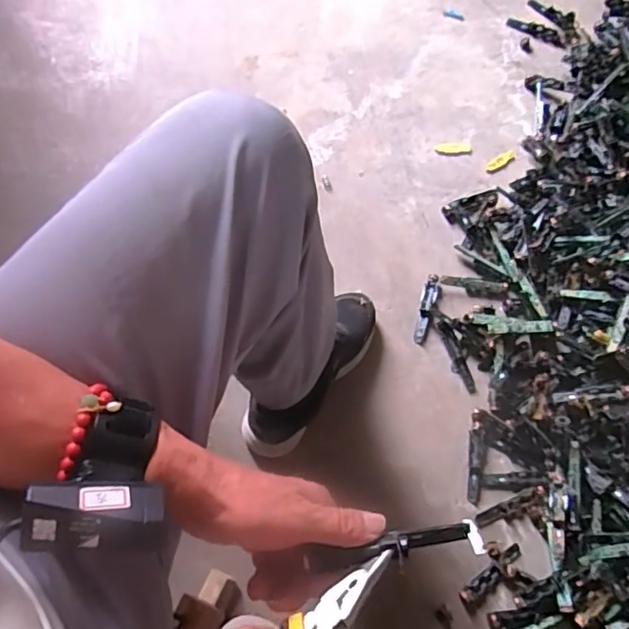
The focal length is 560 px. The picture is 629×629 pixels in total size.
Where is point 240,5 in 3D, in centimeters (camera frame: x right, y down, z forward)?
(-13.3, -55.8, 100.7)

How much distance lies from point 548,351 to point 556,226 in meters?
0.19

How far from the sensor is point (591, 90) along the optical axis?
0.91m

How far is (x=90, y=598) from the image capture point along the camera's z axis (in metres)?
0.33

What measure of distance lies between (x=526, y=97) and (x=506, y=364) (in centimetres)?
46.7

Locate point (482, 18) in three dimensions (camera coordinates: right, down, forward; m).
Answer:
(0.295, -0.517, 0.976)

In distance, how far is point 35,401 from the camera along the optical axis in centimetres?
30.5

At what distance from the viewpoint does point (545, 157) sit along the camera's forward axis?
890mm

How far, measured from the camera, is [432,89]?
3.118 feet

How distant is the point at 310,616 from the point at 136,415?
15.3cm

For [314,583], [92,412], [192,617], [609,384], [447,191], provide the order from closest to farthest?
[92,412] → [314,583] → [192,617] → [609,384] → [447,191]

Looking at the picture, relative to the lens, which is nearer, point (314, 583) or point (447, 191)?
point (314, 583)

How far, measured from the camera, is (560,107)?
3.021 feet

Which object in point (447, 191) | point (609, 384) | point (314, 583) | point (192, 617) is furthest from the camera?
point (447, 191)

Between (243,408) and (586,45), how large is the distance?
82.4 centimetres

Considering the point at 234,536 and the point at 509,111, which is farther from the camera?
the point at 509,111

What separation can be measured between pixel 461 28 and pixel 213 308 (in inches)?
33.47

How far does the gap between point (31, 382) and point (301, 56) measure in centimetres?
81.3

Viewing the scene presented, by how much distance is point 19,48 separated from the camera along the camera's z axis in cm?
94.5

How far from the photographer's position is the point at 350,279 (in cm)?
84.0

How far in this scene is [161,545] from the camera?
39.8 cm

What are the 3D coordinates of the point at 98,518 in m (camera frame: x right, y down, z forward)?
(-0.108, 0.101, 0.278)

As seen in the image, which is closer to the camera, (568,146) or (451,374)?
(451,374)
